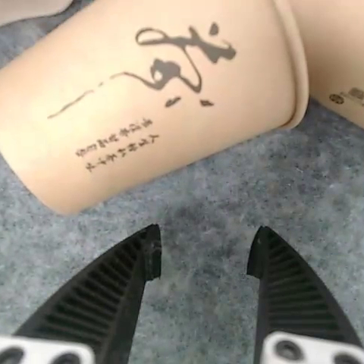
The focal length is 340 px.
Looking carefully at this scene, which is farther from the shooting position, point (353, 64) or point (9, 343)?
point (353, 64)

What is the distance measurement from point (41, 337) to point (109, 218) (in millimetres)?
71

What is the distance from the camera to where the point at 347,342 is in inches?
3.07

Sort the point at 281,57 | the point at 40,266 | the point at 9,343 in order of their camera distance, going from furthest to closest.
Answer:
1. the point at 40,266
2. the point at 281,57
3. the point at 9,343

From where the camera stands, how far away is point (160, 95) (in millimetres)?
94

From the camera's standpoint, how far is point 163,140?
0.331 ft

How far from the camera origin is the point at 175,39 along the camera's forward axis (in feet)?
0.293

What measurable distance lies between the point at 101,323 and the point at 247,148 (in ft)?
0.329

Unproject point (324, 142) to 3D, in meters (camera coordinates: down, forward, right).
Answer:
(-0.018, 0.159, 0.065)

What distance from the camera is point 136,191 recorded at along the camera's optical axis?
0.489 feet

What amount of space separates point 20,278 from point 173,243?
0.210ft

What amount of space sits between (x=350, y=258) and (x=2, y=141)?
0.462 feet

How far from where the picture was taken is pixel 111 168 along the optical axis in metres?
0.102

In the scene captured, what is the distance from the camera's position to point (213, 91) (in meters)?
0.095

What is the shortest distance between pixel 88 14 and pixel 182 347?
0.405ft

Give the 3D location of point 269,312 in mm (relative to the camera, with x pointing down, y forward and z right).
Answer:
(33, 87, 22)

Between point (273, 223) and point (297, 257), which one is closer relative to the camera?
point (297, 257)

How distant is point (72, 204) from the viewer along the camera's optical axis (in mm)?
109

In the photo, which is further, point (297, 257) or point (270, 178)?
point (270, 178)

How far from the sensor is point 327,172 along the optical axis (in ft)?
0.512

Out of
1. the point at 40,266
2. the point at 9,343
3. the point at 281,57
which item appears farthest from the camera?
the point at 40,266

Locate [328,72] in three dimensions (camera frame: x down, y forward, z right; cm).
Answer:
(-3.5, 11.0, 4.7)
